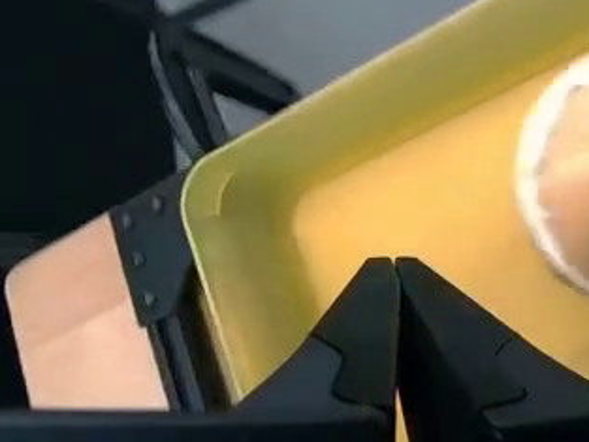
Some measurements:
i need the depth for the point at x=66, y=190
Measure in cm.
about 98.7 cm
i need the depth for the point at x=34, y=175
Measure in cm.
about 97.4 cm
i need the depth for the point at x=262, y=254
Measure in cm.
about 26.1 cm
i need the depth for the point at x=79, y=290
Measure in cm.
about 35.2 cm
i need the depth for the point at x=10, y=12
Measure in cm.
about 103.1 cm
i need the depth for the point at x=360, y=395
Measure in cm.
about 6.2 cm
